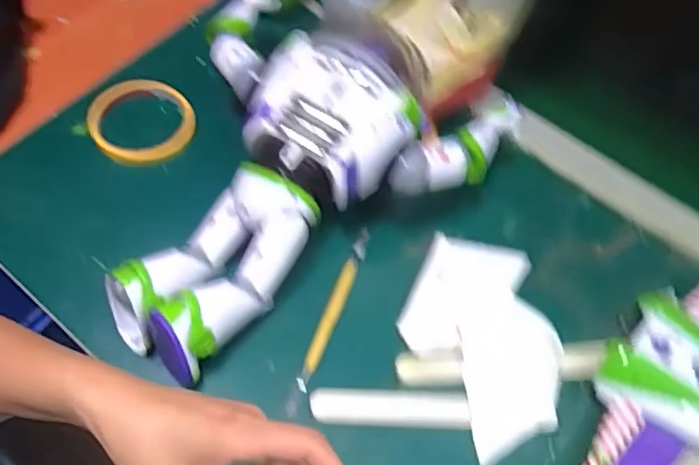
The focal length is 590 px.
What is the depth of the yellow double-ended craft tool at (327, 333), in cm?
45.1
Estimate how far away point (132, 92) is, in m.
0.520
